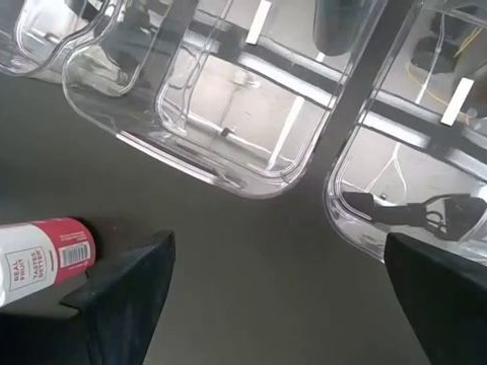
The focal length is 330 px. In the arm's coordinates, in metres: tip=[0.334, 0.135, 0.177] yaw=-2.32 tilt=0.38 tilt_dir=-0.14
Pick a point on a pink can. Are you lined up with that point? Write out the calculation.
Pink can: pixel (10, 266)
Going straight down, the gripper lands at: (308, 195)
Gap right in the picture ≈ -0.195 m
Gap up in the picture ≈ -0.045 m
Picture right, in the arm's axes = (cos(yaw), sin(yaw)) = (cos(-2.32), sin(-2.32)) = (-0.681, -0.732)
Picture up, in the arm's axes = (-sin(yaw), cos(yaw)) = (0.732, -0.681)
Move = gap right · picture right + gap up · picture up = -0.195 · (-0.681, -0.732) + (-0.045) · (0.732, -0.681) = (0.100, 0.173) m
Goal = tip + move = (0.334, 0.135) + (0.100, 0.173) = (0.434, 0.308) m
Distance to move = √(0.100² + 0.173²) = 0.200 m
Lined up (within 0.02 m)? 0.200 ≥ 0.02, so no
